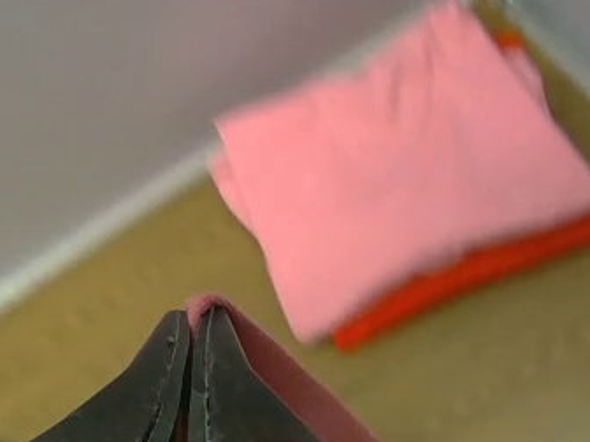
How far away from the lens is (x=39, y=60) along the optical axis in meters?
0.502

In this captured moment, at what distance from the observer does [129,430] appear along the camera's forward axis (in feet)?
0.264

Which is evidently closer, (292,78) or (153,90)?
(153,90)

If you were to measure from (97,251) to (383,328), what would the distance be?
28.9 cm

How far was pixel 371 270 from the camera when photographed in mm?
490

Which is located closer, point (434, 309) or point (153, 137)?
point (434, 309)

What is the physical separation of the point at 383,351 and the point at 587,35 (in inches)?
12.05

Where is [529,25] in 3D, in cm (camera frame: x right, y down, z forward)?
(19.9, -16.7, 61.8)

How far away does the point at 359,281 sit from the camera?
0.493 meters

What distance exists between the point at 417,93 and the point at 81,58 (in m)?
0.255

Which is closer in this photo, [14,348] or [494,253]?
[494,253]

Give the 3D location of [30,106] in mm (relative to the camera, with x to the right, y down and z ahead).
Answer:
(-207, -90, 528)

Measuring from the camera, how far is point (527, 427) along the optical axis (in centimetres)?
46.0

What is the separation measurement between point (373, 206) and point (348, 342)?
0.331 feet

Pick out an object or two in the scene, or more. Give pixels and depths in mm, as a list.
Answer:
- orange-red shirt (483, 267): 487 mm
- pink shirt (402, 160): 514 mm

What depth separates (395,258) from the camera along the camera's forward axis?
48.3 centimetres

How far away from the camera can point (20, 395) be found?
601 mm

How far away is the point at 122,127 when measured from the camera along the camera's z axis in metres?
0.587
